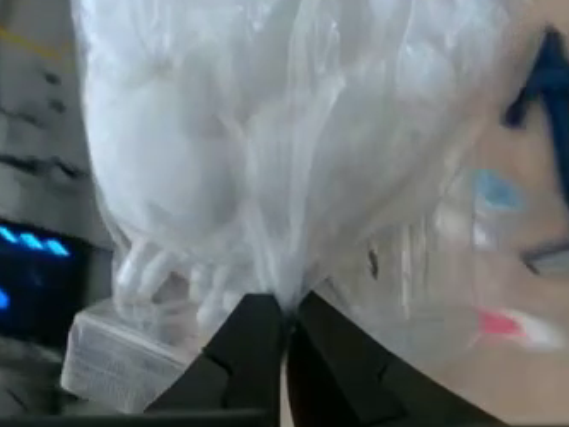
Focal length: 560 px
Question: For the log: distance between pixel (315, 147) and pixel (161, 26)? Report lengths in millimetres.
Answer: 39

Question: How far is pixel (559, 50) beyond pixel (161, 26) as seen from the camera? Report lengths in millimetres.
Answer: 152

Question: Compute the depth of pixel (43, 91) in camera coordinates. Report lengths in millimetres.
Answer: 3561

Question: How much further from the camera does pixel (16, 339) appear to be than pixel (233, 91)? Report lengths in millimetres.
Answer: 2071

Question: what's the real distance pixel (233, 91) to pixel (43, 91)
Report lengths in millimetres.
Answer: 3895

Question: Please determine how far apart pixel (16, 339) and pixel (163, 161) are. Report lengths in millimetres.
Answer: 2393

